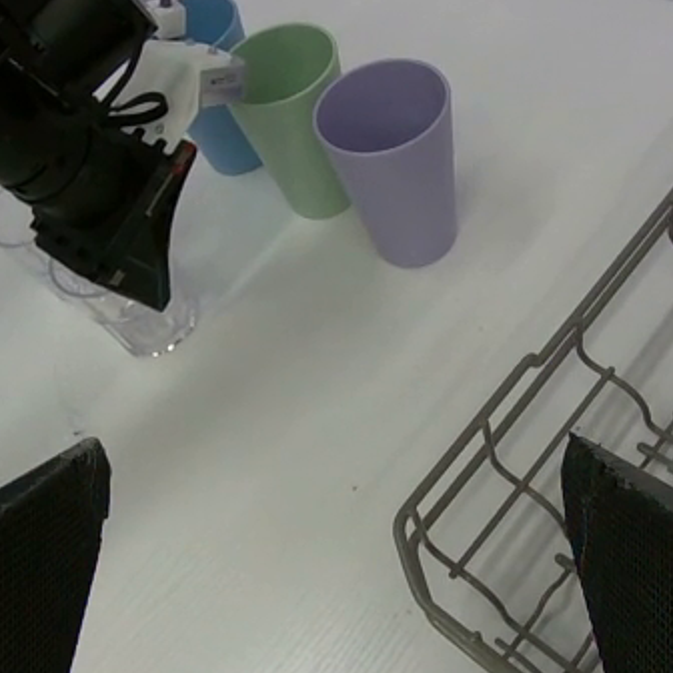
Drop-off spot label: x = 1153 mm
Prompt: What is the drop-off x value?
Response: 1153 mm

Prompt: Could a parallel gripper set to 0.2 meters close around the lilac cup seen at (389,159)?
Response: yes

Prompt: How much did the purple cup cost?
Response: Can't tell from the photo.

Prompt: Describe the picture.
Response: A black robotic gripper is by a clear glass on a white surface, with blue, green and purple cups behind and a grey wire rack to the right.

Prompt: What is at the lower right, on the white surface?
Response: It is a grey metal wire rack.

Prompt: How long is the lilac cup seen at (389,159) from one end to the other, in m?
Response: 0.138

